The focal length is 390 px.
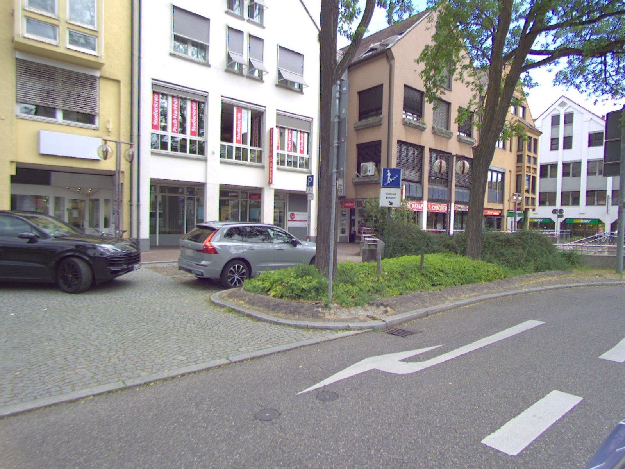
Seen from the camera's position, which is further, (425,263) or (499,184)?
(499,184)

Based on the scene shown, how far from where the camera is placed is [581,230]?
165 ft

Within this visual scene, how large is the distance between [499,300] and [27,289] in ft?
33.5

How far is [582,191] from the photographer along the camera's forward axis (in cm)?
4854

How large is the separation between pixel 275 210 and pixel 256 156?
3.88 m

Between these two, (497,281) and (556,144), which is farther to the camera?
(556,144)

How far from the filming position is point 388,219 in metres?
18.6

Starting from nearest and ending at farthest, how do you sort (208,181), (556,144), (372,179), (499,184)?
(208,181) → (372,179) → (499,184) → (556,144)

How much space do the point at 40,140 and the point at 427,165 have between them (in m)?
20.2

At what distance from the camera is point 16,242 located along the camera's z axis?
839cm

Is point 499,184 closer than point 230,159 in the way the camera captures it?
No

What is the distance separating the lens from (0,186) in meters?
13.4

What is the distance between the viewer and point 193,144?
1807 centimetres

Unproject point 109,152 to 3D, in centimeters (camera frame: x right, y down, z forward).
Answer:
(-804, -313, 1553)

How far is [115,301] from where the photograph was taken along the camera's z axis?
814cm

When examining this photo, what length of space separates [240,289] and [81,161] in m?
10.6

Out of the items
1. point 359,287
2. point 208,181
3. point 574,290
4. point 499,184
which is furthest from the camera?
point 499,184

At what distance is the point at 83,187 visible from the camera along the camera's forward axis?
56.5 ft

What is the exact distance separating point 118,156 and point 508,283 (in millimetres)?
14750

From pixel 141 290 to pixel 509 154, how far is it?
31866 mm

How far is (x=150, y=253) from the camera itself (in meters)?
15.7

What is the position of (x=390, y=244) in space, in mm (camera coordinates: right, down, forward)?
(2914, 367, 14370)

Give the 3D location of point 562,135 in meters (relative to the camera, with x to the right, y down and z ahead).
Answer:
(30.17, -11.53, 46.05)
